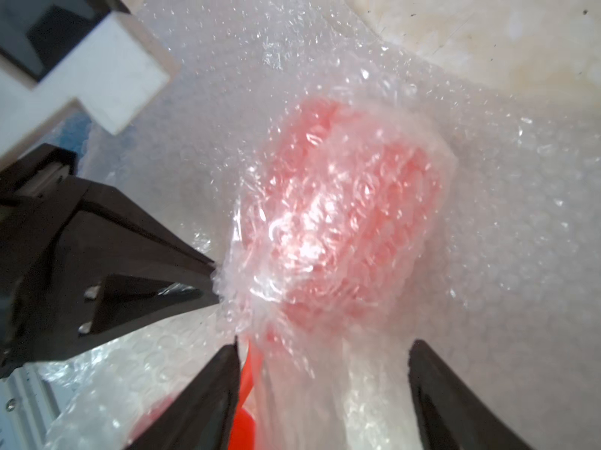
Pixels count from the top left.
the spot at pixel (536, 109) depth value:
0.16 metres
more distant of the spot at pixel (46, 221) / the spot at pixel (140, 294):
the spot at pixel (140, 294)
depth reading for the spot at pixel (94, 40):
0.08 metres
